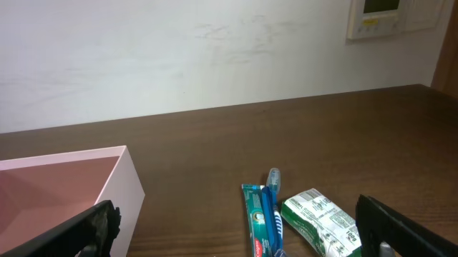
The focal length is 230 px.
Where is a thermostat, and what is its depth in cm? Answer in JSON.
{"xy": [377, 15], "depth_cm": 53.3}
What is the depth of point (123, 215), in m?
0.283
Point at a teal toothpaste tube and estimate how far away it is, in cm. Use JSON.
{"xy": [252, 189], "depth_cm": 32.9}
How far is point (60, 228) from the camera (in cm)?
7.0
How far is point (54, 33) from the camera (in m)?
0.519
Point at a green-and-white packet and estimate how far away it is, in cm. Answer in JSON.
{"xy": [325, 225], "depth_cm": 24.4}
